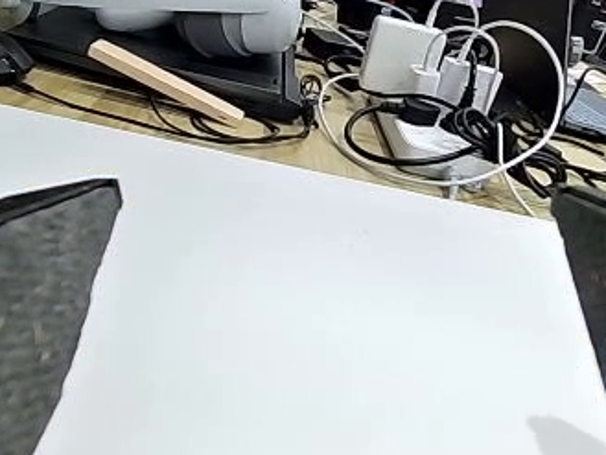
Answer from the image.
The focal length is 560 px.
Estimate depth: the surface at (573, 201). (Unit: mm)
About 87 millimeters.

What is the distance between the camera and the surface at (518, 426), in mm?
268 millimeters or so.

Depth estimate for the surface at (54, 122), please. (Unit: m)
0.431 meters from the camera.

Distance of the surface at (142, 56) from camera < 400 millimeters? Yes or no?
no

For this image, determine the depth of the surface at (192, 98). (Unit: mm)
Somewhere near 487 millimeters.

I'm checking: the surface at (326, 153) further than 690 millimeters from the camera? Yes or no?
no

